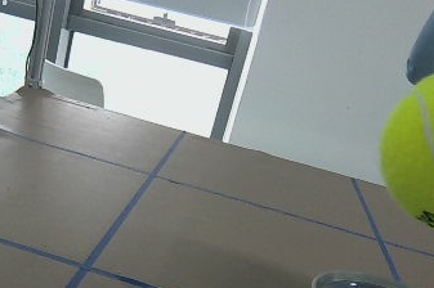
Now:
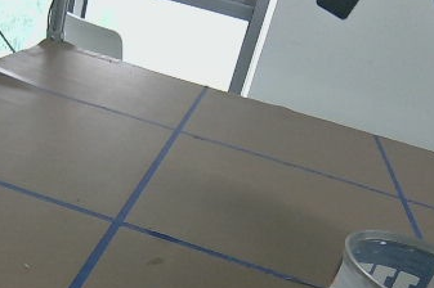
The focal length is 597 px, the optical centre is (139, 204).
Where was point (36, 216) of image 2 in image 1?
[1, 263]
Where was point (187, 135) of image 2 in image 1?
[162, 179]
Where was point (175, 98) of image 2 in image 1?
[152, 143]
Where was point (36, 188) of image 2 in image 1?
[3, 234]
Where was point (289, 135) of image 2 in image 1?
[266, 179]
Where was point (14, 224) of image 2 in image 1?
out of view
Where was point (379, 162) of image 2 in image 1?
[357, 205]
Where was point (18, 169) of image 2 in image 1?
out of view
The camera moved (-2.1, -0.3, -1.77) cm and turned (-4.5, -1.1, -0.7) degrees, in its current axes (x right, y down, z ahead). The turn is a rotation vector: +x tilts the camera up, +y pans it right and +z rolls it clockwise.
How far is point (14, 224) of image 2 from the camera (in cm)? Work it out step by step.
In image 1: out of view, so can't triangulate
Depth: about 64.2 cm
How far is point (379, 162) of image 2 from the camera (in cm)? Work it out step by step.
In image 1: (357, 205)
Lens distortion: small
With the camera's turn undone = (357, 205) rotated by (4.5, 1.1, 0.7) degrees = (371, 161)
Shift in x = 371 - 379 = -8 px, too small to triangulate
Depth: about 117.3 cm
